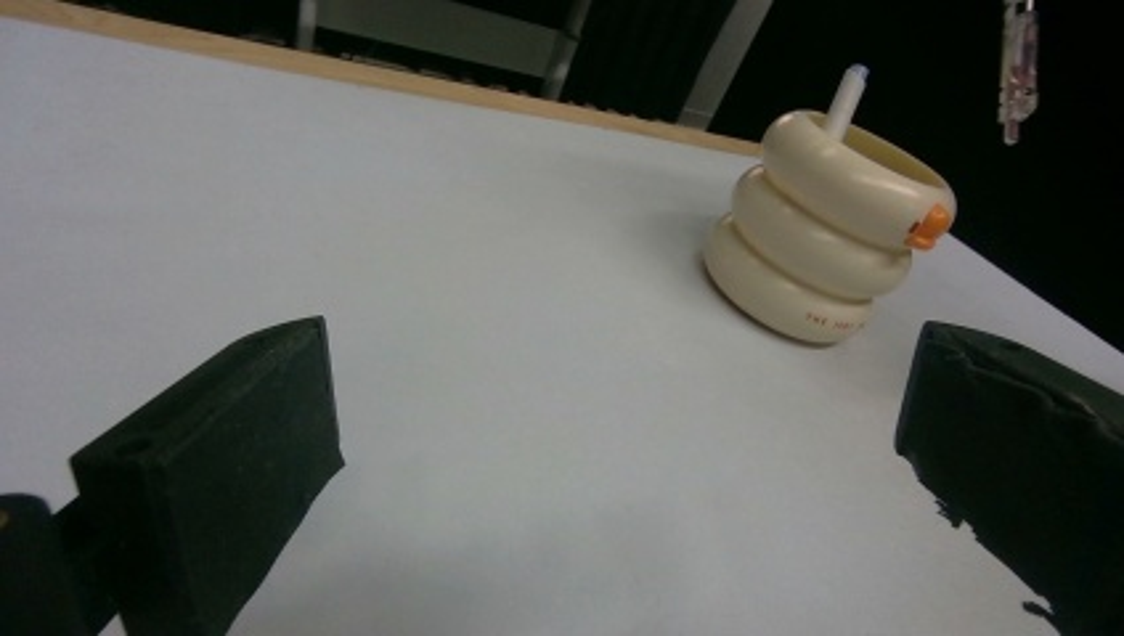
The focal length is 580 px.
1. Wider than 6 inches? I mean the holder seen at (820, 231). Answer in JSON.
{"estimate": false}
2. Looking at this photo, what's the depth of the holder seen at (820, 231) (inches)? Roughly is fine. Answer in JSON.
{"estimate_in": 11}
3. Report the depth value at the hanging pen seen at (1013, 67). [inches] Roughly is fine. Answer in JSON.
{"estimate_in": 10}
